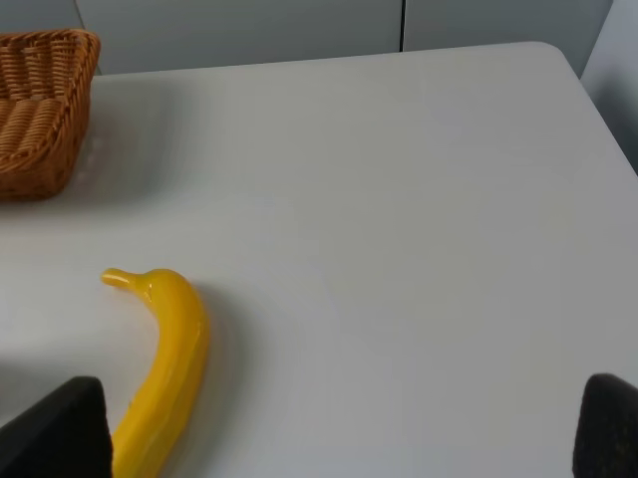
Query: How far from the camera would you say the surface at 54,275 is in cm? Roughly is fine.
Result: approximately 47 cm
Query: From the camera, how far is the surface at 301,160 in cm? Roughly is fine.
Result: approximately 54 cm
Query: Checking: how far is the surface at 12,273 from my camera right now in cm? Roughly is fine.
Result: approximately 47 cm
